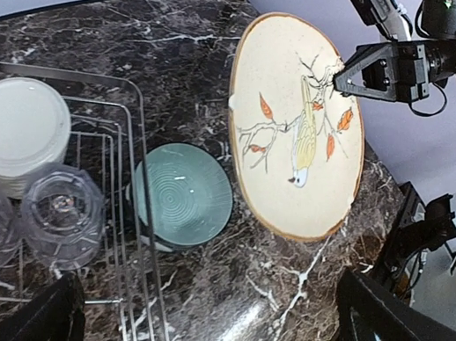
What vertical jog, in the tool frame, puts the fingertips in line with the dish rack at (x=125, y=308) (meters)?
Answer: Down by 0.202 meters.
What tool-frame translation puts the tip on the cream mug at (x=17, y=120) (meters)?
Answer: Left by 0.164 meters; up by 0.004 meters; forward by 0.146 meters.
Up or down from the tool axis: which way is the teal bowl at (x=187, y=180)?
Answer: Down.
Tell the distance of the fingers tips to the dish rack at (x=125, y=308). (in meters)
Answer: ~0.249 meters.
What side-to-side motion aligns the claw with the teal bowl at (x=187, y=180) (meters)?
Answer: Left by 0.023 meters.
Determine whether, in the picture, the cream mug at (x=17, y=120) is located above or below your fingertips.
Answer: Above.
